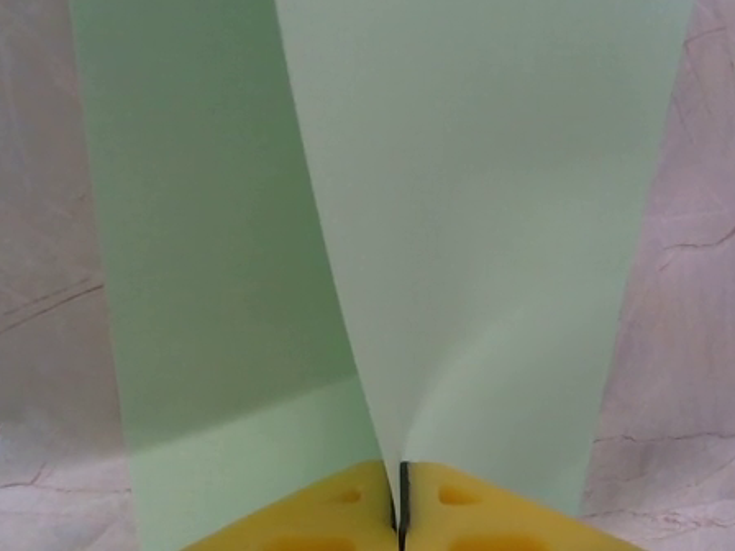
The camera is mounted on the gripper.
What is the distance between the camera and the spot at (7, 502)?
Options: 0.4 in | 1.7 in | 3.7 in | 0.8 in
3.7 in
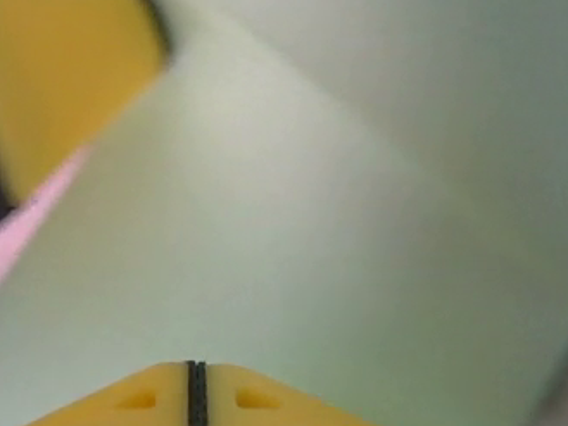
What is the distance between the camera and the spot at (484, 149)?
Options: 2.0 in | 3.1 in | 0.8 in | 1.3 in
3.1 in
